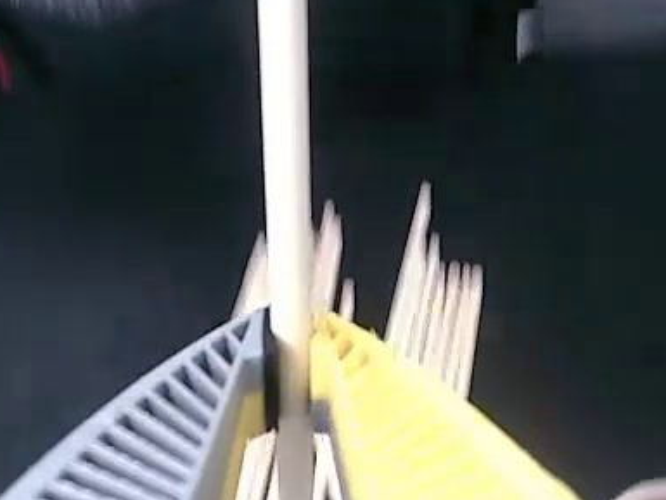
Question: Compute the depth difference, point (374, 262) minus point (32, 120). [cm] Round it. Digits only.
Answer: -12

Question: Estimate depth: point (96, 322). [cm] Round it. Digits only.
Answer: 42

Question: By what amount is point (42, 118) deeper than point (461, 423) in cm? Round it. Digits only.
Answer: 42

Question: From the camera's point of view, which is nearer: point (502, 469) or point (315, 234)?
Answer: point (502, 469)

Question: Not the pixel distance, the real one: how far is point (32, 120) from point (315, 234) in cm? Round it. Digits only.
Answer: 23

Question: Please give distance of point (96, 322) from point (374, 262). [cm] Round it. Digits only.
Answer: 15

